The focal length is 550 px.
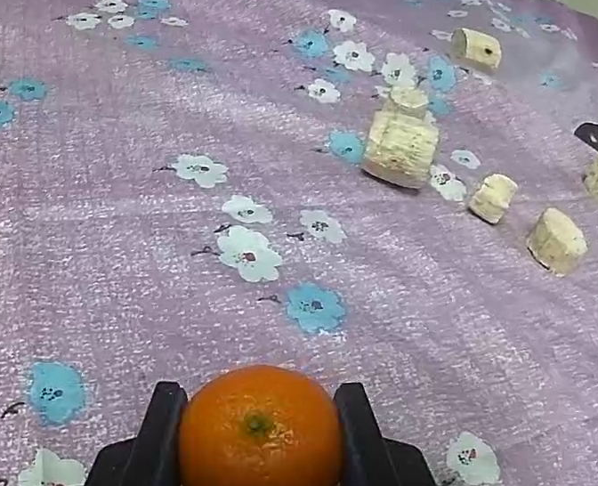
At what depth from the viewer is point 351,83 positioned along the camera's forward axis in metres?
0.31

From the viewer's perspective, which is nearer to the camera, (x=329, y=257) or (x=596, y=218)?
(x=329, y=257)

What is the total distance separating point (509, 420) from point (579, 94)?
1.127ft

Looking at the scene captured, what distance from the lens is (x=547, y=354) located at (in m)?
0.19

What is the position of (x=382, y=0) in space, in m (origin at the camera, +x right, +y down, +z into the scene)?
(0.079, -0.223, 0.467)

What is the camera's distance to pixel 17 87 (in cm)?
24.1

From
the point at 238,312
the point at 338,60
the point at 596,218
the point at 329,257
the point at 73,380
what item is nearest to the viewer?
the point at 73,380

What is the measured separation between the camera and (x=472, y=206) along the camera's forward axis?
0.24m

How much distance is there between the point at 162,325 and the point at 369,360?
0.07 m

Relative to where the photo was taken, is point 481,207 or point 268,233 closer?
point 268,233

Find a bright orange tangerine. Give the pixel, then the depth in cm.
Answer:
(260, 450), 9.6 cm

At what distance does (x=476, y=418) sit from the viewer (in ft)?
0.54

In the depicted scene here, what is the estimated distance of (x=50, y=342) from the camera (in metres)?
0.15

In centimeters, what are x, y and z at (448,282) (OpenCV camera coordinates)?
(5.8, 1.5, 20.8)

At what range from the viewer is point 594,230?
0.27 m

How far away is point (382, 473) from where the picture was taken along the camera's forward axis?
0.291 feet

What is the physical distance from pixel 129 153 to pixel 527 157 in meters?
0.22

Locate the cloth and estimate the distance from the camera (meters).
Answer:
(175,187), 0.212 meters

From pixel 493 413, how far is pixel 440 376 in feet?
0.07
